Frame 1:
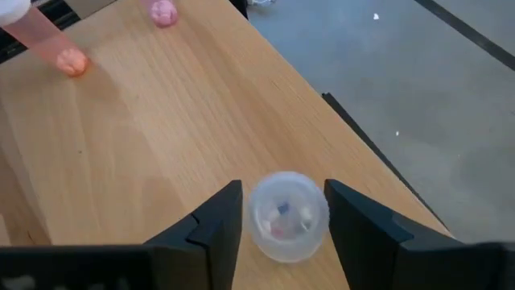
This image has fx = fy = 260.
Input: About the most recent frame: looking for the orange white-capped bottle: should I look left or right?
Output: left
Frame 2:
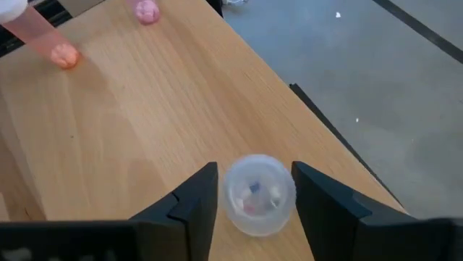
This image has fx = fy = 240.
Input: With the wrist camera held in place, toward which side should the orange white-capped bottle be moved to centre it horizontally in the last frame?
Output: right
